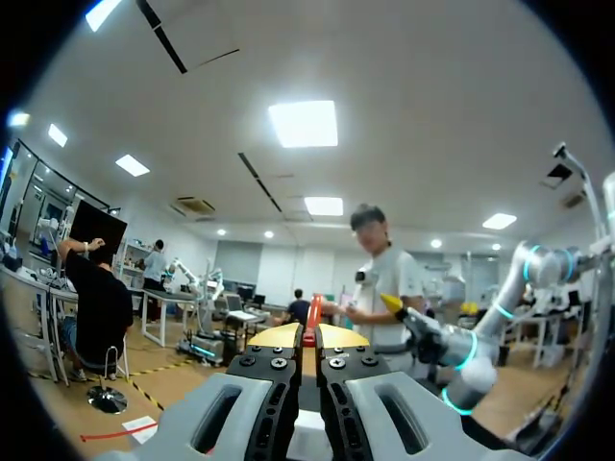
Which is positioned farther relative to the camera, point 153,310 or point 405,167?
point 153,310

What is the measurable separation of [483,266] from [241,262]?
700.6 cm

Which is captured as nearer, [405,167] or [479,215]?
[405,167]

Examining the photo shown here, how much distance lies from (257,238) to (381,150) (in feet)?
13.299

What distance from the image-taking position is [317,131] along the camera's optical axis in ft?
5.878

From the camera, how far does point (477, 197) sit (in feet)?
8.149

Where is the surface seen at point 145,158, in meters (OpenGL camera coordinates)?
(-2.542, 1.202, -2.157)

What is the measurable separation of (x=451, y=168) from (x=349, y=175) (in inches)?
54.35

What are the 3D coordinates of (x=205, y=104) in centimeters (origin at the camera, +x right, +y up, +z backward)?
(-102.2, 127.7, -144.0)

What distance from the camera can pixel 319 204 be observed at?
134.34 inches

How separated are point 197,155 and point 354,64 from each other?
7.097 ft

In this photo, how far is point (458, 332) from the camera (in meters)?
0.339

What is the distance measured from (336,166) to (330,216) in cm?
162.3

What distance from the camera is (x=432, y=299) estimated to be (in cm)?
222.7

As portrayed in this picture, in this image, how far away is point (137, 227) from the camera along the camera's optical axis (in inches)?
134.82

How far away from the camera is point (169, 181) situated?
9.217 ft

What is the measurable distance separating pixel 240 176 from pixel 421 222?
3411mm

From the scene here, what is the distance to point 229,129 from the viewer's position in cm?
181.3

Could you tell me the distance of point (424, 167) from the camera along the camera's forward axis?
2155 mm

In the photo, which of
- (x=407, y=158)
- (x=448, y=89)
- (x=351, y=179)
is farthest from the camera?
(x=351, y=179)

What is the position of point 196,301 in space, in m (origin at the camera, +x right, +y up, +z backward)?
(-1.621, -0.894, -2.432)

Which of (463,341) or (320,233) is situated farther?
(320,233)

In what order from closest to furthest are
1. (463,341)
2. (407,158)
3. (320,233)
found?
(463,341) → (407,158) → (320,233)
